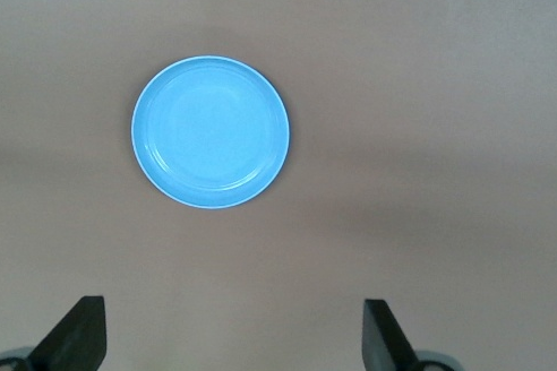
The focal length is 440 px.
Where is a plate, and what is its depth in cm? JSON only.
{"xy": [210, 131], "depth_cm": 56.8}
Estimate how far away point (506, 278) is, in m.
0.642
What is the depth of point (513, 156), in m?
0.596
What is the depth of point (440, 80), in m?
0.567
